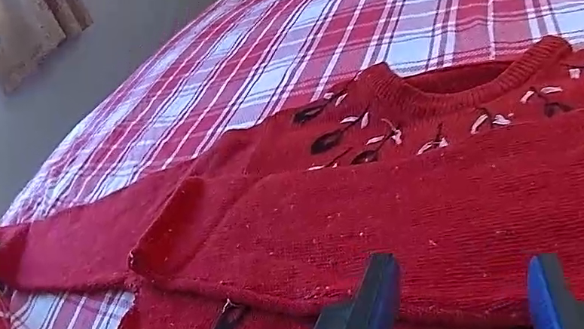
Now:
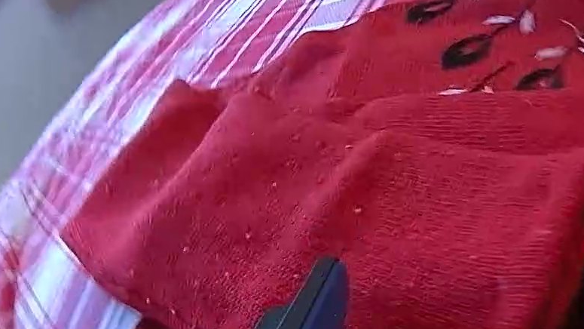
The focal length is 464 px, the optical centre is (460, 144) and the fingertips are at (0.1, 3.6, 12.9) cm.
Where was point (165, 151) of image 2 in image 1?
[131, 215]
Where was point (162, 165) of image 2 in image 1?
[134, 222]
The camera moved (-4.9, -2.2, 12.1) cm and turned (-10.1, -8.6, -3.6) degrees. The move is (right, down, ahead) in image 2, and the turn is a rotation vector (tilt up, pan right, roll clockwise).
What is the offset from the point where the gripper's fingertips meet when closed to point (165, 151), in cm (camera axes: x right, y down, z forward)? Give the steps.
In image 1: (131, 215)
Lens distortion: too large to triangulate
Depth by eye ≈ 22.2 cm
Right of the camera ≈ -16.5 cm
Down from the camera ≈ 0.4 cm
Offset = (right, down, depth) - fingertips = (-16.5, 0.4, 22.2) - (0.1, 3.6, 12.9) = (-16.6, -3.2, 9.3) cm
Between the fingers? no
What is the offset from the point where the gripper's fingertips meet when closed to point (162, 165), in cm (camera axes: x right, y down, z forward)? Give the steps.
In image 1: (134, 222)
Lens distortion: too large to triangulate
Depth by eye ≈ 21.5 cm
Right of the camera ≈ -16.2 cm
Down from the camera ≈ 1.2 cm
Offset = (right, down, depth) - fingertips = (-16.2, 1.2, 21.5) - (0.1, 3.6, 12.9) = (-16.3, -2.4, 8.6) cm
Between the fingers? no
